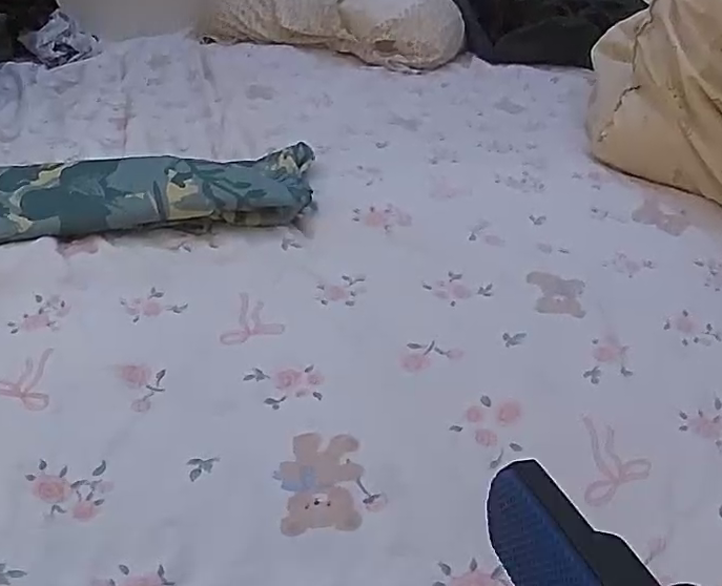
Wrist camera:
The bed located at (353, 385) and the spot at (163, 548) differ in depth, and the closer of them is the spot at (163, 548).
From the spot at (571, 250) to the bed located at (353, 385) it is twenty-eight centimetres.
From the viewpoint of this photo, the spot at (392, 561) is thirty-two centimetres away.
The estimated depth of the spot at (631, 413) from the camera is forty centimetres.
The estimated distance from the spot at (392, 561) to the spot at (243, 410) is fourteen centimetres.
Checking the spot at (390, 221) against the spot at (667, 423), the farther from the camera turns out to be the spot at (390, 221).
